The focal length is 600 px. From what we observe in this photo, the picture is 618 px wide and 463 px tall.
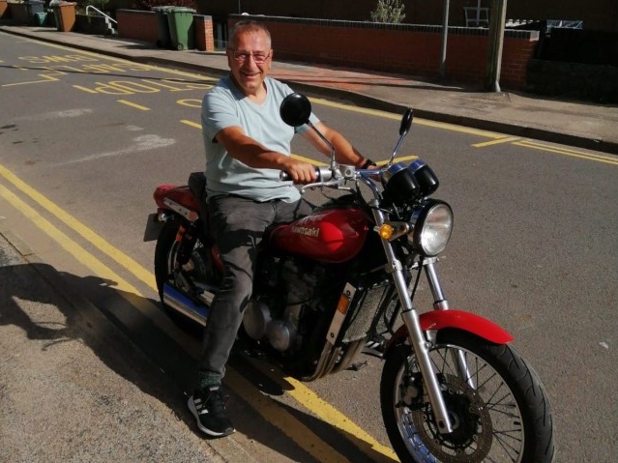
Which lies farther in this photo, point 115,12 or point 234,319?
point 115,12

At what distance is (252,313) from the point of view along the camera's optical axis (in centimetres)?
279

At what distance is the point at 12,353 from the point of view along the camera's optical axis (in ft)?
10.7

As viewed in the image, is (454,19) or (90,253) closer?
(90,253)

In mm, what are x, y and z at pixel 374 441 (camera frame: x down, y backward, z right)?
(955, -2739, 299)

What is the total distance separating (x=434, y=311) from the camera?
232cm

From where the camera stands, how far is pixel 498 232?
495 cm

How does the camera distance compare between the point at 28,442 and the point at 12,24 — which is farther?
the point at 12,24

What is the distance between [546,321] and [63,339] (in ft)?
9.35

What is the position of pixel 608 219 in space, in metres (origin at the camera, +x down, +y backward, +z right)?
(-0.02, -1.25, 0.62)

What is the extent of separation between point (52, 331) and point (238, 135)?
5.96 ft

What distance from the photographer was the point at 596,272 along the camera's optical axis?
3.88m

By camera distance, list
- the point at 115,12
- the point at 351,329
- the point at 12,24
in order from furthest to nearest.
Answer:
the point at 12,24
the point at 115,12
the point at 351,329

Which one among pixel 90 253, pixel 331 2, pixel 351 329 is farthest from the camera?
pixel 331 2

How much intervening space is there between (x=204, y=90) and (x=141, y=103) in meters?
1.73

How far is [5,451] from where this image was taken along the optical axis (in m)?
2.56

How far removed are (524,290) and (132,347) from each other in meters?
2.54

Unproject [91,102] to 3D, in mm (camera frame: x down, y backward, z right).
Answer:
(-2357, -11028, -3988)

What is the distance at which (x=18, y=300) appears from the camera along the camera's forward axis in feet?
12.5

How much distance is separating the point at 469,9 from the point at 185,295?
14.9 meters

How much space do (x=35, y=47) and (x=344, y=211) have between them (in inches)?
884

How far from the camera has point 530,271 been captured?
4.30m

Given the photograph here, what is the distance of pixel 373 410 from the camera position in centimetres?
295
